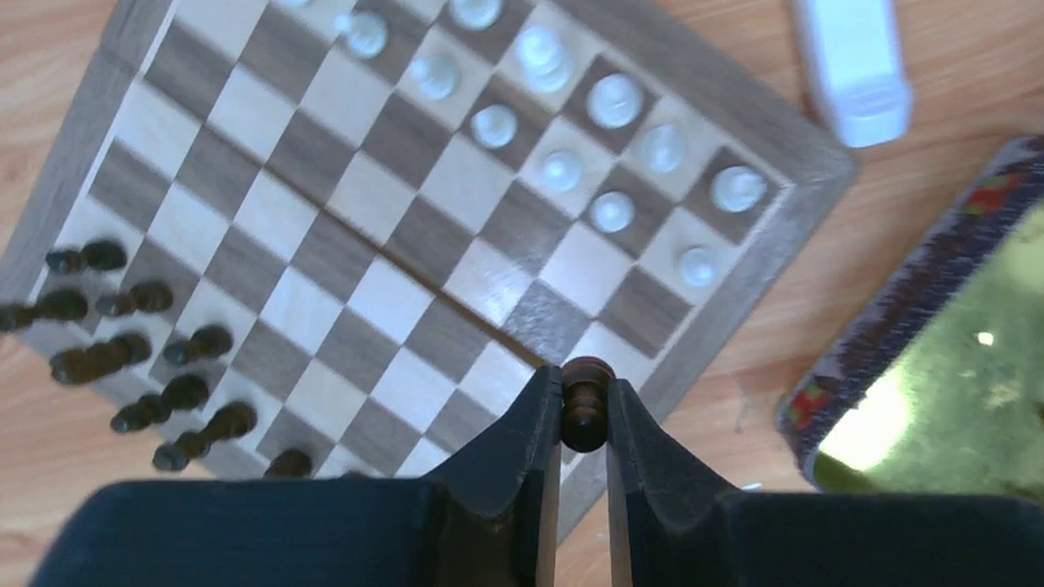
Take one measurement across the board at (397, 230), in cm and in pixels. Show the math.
Physical size: about 35.3 cm
Edges: (17, 230), (811, 230)
Apparent size = 811 - 17 = 794 px
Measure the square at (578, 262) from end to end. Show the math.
Physical size: about 2.9 cm
Edges: (558, 247), (613, 289)
Apparent size = sqrt((613 - 558)^2 + (289 - 247)^2) = 69 px
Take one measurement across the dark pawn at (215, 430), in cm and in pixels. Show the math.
Physical size: about 4.7 cm
Edges: (154, 466), (252, 410)
Apparent size = sqrt((252 - 154)^2 + (466 - 410)^2) = 113 px
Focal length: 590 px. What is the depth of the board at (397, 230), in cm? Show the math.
Distance from the camera = focal length * physical size / apparent size = 590 * 35.3 / 794 = 26.2 cm
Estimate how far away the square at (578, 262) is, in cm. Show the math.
Distance from the camera = focal length * physical size / apparent size = 590 * 2.9 / 69 = 24.8 cm
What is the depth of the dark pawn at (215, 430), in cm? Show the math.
Distance from the camera = focal length * physical size / apparent size = 590 * 4.7 / 113 = 24.5 cm
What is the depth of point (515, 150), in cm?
24.1
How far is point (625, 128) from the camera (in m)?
0.24
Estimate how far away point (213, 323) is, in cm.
26.7
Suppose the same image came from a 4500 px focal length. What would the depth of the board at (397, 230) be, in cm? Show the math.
Distance from the camera = focal length * physical size / apparent size = 4500 * 35.3 / 794 = 200.1 cm
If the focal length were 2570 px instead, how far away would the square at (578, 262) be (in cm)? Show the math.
Distance from the camera = focal length * physical size / apparent size = 2570 * 2.9 / 69 = 108.0 cm
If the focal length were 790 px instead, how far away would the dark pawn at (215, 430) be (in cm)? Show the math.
Distance from the camera = focal length * physical size / apparent size = 790 * 4.7 / 113 = 32.9 cm
